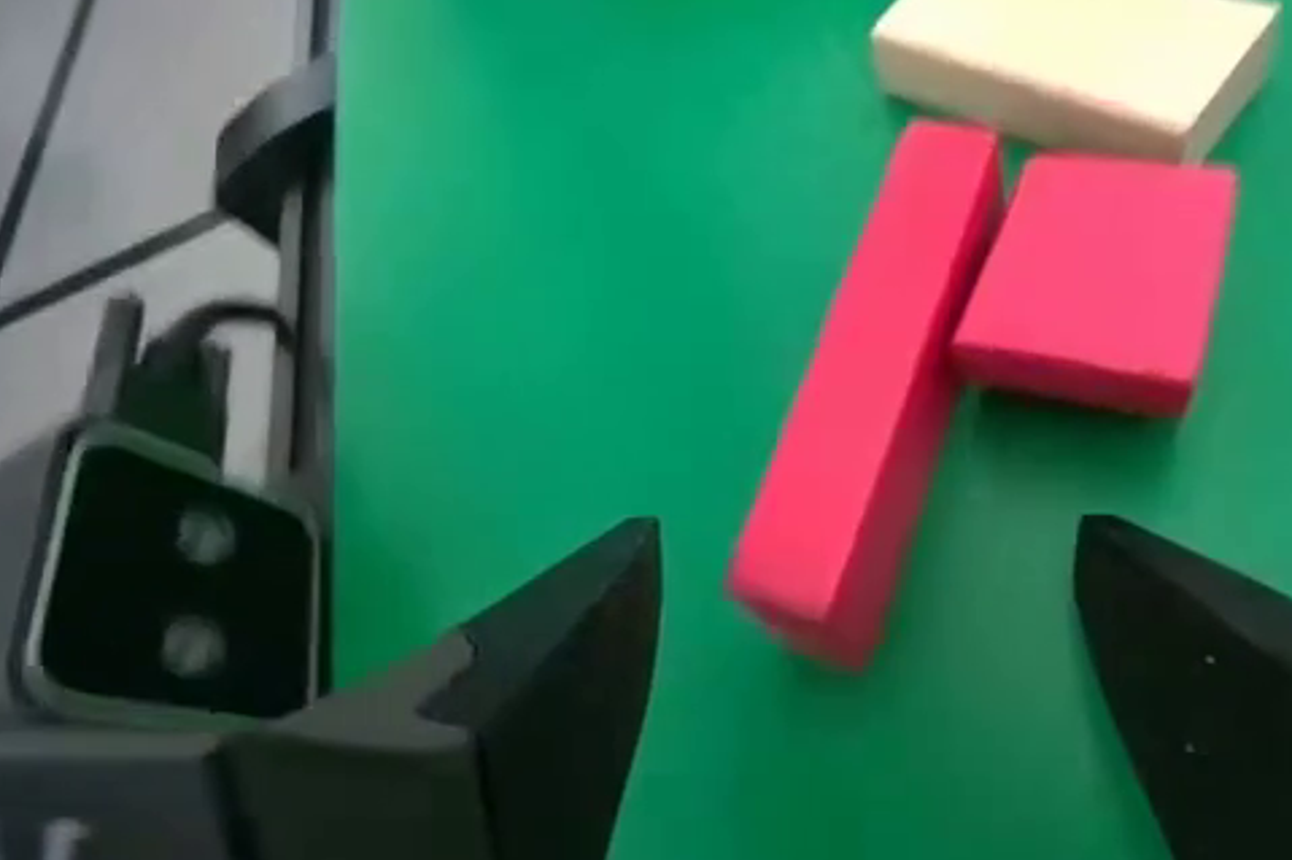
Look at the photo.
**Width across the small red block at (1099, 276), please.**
3 centimetres.

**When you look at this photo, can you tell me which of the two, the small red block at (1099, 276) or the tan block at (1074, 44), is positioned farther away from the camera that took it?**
The tan block.

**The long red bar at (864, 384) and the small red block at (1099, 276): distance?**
4 centimetres.

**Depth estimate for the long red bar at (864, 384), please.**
11 centimetres.

